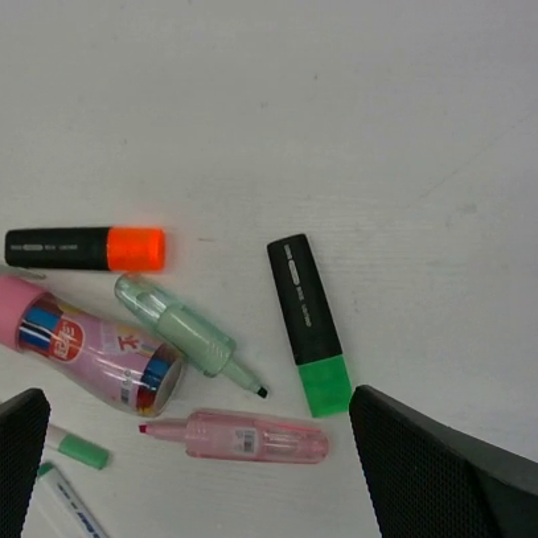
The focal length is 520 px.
Which half of the photo, left or right, would you crop off to keep the orange-capped highlighter at [85, 247]?
Options: left | right

right

If a person described the green-capped highlighter at [307, 321] as being to the left of the tube at [81, 344] here, did they get it right?
Options: no | yes

no

If a flashlight at the green-capped highlighter at [307, 321] were aimed straight at the tube at [81, 344], which way across the photo would its beam point, left or right?
Options: right | left

left

